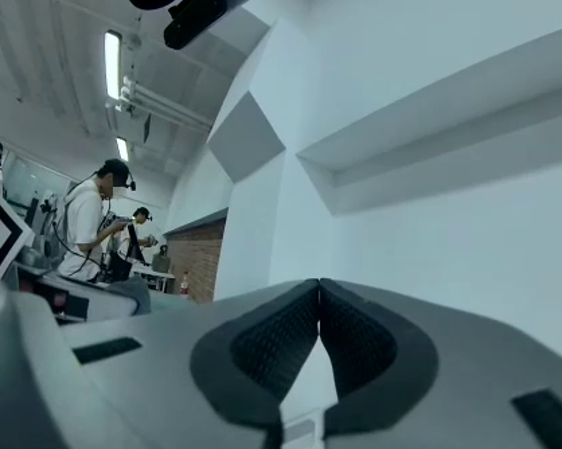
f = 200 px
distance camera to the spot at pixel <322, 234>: 55.9 cm.
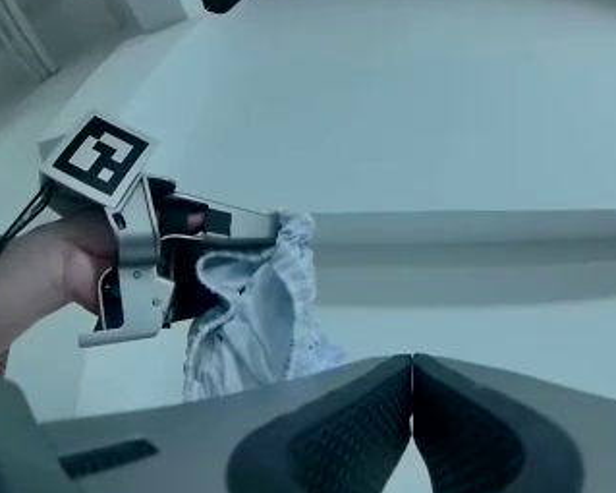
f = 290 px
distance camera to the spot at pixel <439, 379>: 8.4 cm.
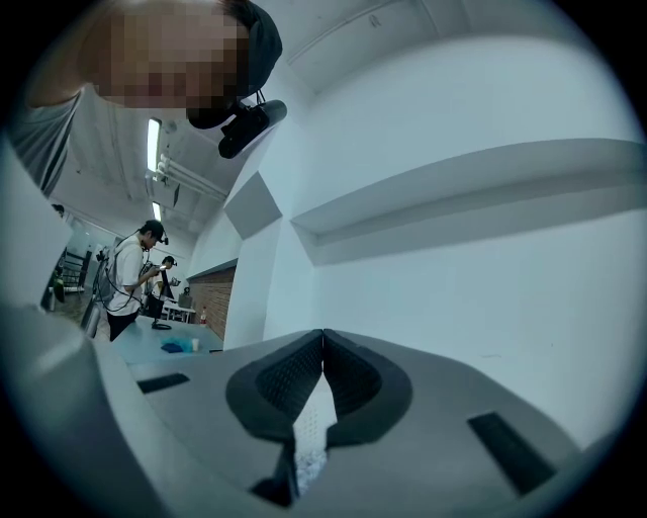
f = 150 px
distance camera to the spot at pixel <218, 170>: 201.7 cm.
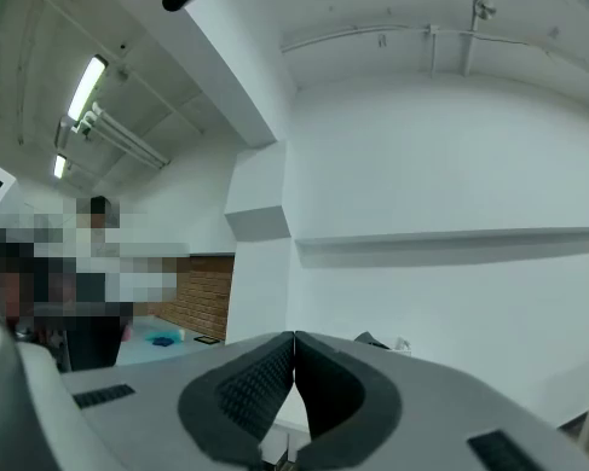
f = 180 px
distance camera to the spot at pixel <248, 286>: 104.5 cm.
